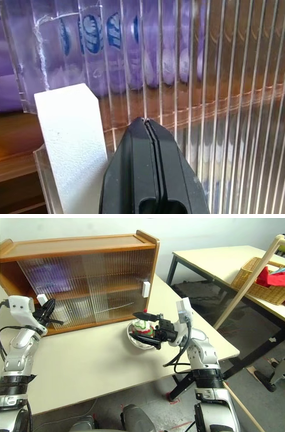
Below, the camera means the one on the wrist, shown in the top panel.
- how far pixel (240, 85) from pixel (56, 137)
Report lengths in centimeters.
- ~13.4 centimeters
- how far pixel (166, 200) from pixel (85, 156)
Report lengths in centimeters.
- ~3.5 centimeters
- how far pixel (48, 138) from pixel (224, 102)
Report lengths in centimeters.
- ~12.6 centimeters
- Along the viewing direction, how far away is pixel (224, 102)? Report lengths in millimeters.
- ~184 millimeters
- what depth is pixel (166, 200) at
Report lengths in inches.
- ~2.7 inches
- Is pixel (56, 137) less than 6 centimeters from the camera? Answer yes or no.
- no
